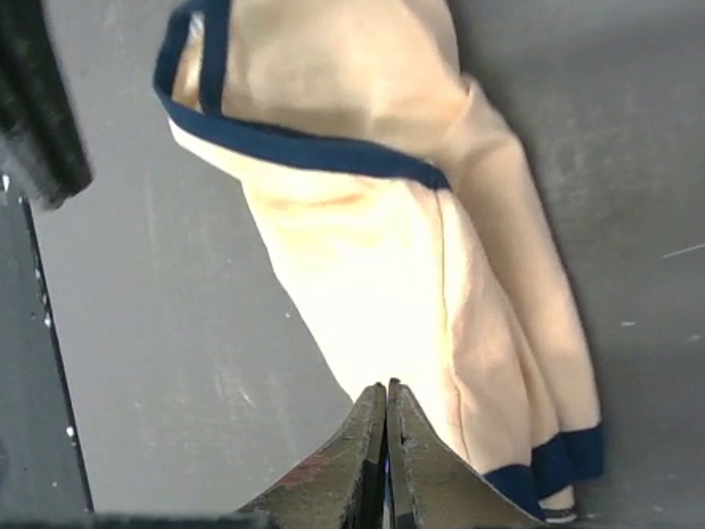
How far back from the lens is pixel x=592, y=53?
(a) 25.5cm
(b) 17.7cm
b
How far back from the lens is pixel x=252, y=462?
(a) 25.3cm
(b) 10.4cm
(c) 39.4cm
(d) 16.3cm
a
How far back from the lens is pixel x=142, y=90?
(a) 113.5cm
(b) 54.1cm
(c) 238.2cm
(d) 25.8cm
d
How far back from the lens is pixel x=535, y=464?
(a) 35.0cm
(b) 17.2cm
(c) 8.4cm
b
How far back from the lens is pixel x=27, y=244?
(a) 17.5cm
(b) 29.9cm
b
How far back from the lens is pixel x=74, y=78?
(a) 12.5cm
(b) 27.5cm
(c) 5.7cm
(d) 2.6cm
b
